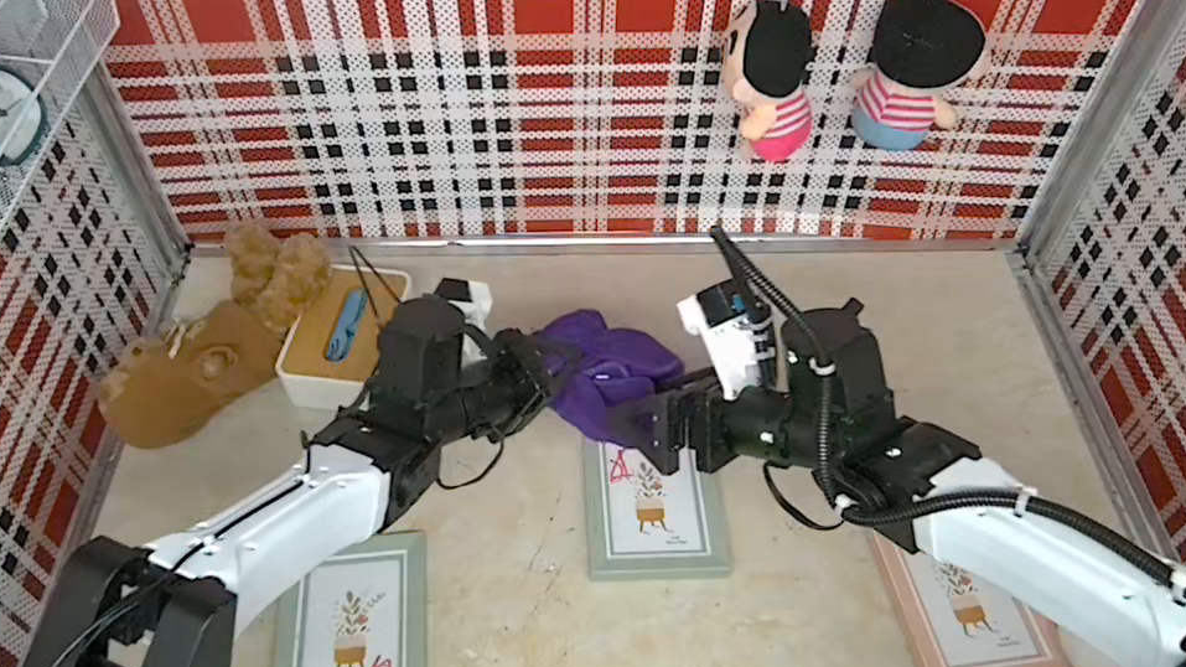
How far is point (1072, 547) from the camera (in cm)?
52.0
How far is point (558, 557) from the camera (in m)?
0.955
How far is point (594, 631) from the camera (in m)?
0.904
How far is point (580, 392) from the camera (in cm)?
82.2
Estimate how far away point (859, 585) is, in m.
0.936
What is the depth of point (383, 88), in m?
1.101
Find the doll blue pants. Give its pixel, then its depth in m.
(921, 47), 0.941 m
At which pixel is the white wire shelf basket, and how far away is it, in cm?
(53, 26), 92.2 cm
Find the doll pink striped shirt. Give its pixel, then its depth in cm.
(765, 56), 96.8 cm
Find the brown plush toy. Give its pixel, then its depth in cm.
(210, 361), 97.0 cm
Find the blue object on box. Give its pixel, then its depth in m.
(336, 350), 1.081 m
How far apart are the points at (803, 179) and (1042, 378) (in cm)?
39.2
